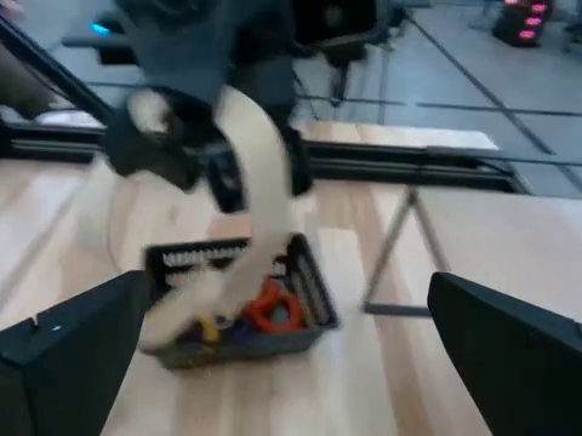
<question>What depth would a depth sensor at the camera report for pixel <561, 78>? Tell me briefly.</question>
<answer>The photo places pixel <561, 78> at a depth of 3.781 m.</answer>
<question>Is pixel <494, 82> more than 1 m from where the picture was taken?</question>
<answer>yes</answer>
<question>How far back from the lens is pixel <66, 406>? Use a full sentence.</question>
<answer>Relative to the camera, pixel <66, 406> sits at a depth of 0.066 m.</answer>
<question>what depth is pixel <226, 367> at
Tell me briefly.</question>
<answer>The camera sees pixel <226, 367> at a depth of 0.331 m.</answer>
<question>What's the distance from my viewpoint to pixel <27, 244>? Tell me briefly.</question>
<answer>Pixel <27, 244> appears at a camera distance of 0.410 m.</answer>
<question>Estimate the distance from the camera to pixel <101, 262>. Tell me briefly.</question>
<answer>The photo places pixel <101, 262> at a depth of 0.404 m.</answer>
